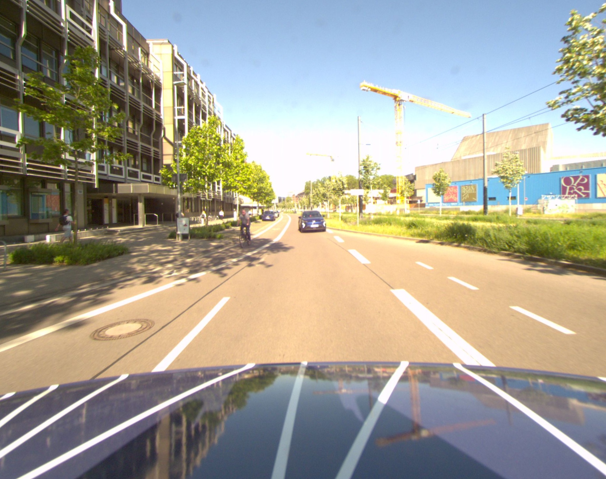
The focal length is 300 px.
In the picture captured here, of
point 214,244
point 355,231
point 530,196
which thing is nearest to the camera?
point 214,244

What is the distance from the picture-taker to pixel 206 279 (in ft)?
26.3

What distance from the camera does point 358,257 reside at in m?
10.5

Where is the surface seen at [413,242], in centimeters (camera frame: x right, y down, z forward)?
(510, 10, 1384)

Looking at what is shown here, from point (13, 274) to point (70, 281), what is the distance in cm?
236

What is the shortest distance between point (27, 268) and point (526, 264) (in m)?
14.8

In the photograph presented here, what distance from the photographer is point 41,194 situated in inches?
638

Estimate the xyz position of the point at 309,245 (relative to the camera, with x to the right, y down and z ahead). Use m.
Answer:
(0.29, 0.23, 14.31)

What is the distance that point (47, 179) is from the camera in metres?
15.7

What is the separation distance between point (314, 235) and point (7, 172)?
16119 millimetres

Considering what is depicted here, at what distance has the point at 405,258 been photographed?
9.95 metres

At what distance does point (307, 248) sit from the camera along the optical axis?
13.4m

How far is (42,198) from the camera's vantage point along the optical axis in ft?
54.9

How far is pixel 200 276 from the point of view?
848 centimetres

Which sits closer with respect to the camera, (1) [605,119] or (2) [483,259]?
(1) [605,119]

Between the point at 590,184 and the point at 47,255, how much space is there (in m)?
78.3

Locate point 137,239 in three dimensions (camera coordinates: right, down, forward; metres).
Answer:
(-9.83, -0.08, 17.84)

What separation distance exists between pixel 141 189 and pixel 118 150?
29.8 ft

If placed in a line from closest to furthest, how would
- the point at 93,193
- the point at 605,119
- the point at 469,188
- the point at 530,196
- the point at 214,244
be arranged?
the point at 605,119
the point at 214,244
the point at 93,193
the point at 530,196
the point at 469,188

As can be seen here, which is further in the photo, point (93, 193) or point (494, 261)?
point (93, 193)

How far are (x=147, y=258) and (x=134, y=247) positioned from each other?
12.2ft

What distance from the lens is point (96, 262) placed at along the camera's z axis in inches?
407
